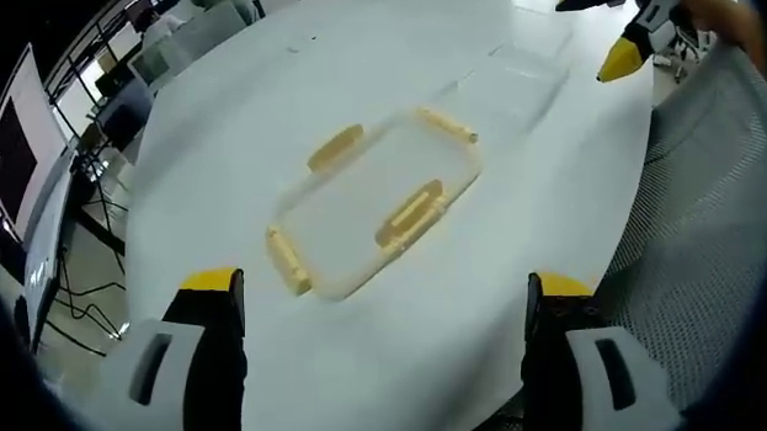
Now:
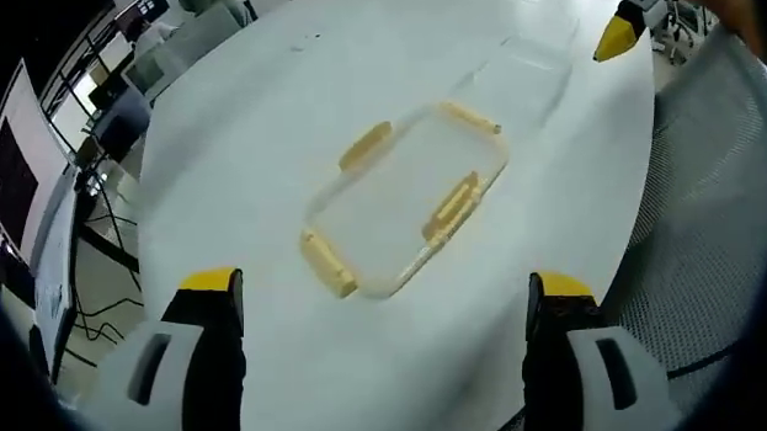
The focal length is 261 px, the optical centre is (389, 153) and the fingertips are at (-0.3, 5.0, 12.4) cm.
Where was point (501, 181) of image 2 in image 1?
[472, 191]
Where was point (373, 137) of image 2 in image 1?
[344, 139]
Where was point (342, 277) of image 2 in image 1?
[297, 275]
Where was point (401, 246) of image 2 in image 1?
[358, 249]
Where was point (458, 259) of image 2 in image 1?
[419, 266]
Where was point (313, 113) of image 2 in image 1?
[298, 113]
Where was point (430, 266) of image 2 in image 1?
[385, 273]
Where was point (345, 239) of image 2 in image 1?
[308, 238]
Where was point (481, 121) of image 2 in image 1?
[458, 129]
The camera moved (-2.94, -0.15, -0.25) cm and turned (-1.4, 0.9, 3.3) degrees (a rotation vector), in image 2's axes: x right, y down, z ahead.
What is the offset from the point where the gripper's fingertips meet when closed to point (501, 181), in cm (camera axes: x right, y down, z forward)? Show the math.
Match in image 1: (472, 191)
Lens distortion: too large to triangulate
Estimated depth ~ 20.2 cm
Right of the camera ~ 9.4 cm
Down from the camera ~ 2.4 cm
Offset = (right, down, depth) - fingertips = (9.4, 2.4, 20.2) - (-0.3, 5.0, 12.4) = (9.7, -2.6, 7.8) cm
Is that point where the fingertips would close? no
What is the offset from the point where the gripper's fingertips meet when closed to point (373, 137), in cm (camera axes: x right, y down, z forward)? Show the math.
Match in image 1: (344, 139)
Lens distortion: small
Without the rotation = (344, 139) rotated by (1.4, -0.9, -3.3) degrees = (339, 135)
Parallax in x = 339 - 373 = -34 px
Pixels from centre = 339 - 389 = -50 px
Depth = (focal length * move right - pixels from centre * move ahead) / parallax = (261 * (-2.94) - (-50) * (-0.25)) / (-34) = (-767.34 - 12.5) / (-34) = -779.84 / (-34) = 22.9 cm
Right of the camera = (x - centre x) * depth / focal length = (373 - 389) * 22.9 / 261 = -1.4 cm
Down from the camera = (y - centre y) * depth / focal length = (137 - 153) * 22.9 / 261 = -1.4 cm
Offset = (right, down, depth) - fingertips = (-1.4, -1.4, 22.9) - (-0.3, 5.0, 12.4) = (-1.1, -6.4, 10.5) cm
Is that point where the fingertips would close? no
